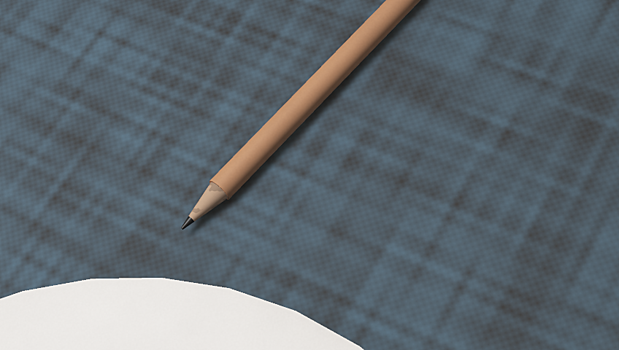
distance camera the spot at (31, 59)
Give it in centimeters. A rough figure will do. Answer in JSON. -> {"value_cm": 40}
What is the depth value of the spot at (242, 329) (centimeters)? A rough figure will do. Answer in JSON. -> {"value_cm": 32}
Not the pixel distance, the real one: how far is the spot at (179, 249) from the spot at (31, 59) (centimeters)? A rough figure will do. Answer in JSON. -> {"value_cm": 10}
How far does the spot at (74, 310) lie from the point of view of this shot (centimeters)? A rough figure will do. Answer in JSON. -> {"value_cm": 33}
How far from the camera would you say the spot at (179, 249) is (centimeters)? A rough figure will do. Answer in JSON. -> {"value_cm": 35}
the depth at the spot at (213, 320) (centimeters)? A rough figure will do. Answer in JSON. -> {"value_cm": 32}
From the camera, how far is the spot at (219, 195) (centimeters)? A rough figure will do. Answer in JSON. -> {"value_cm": 35}
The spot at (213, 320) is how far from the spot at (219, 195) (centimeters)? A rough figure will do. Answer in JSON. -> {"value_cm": 5}
